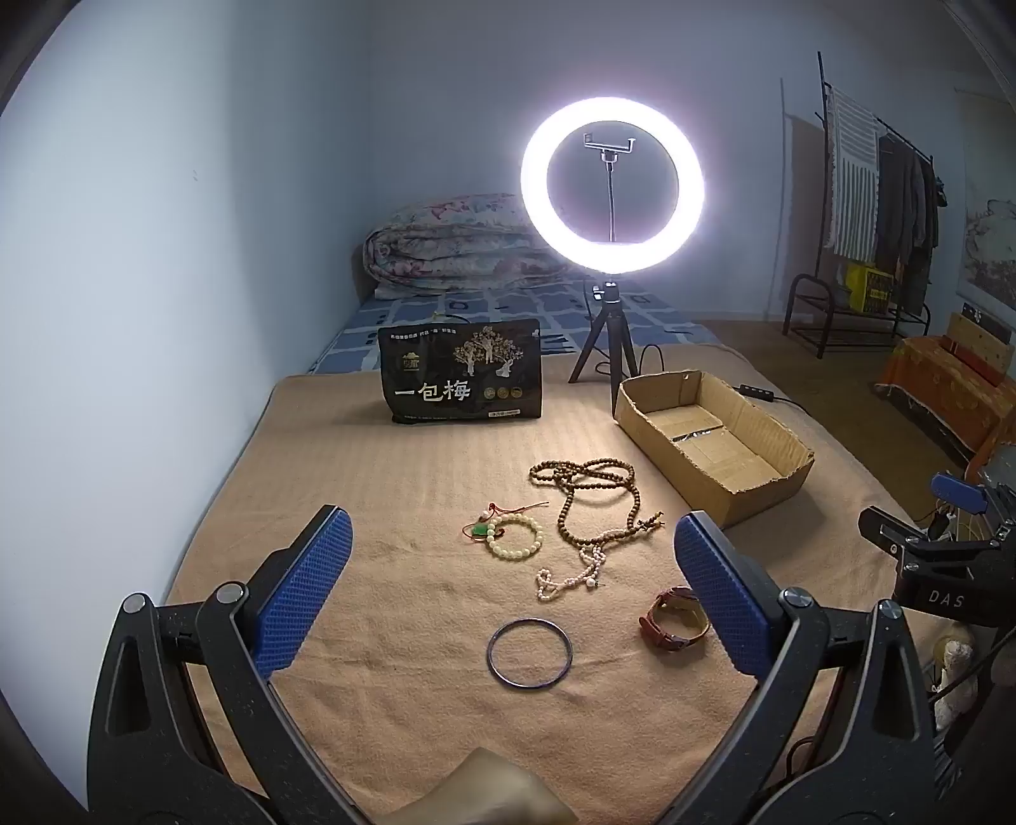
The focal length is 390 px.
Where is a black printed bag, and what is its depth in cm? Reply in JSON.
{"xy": [439, 370], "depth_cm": 56.0}
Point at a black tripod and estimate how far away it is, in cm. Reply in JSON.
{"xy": [611, 313], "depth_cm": 57.0}
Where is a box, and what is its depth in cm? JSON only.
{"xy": [724, 454], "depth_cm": 48.0}
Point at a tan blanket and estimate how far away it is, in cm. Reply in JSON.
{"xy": [389, 688], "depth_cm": 24.5}
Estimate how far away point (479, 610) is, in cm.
31.7
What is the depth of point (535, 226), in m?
0.506
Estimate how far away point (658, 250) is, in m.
0.508
